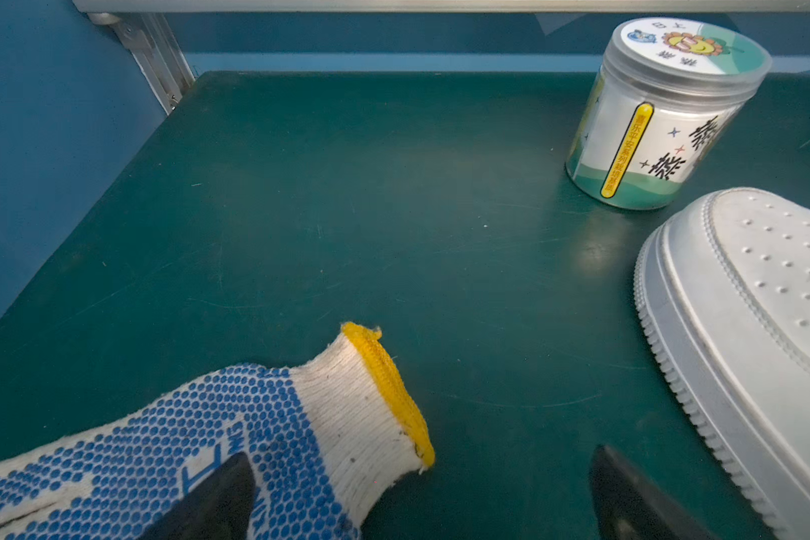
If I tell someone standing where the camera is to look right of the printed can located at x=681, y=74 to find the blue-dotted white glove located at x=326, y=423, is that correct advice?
no
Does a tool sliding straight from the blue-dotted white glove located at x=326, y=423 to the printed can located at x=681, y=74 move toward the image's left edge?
no
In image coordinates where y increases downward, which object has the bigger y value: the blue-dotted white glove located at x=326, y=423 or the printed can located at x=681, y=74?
the blue-dotted white glove
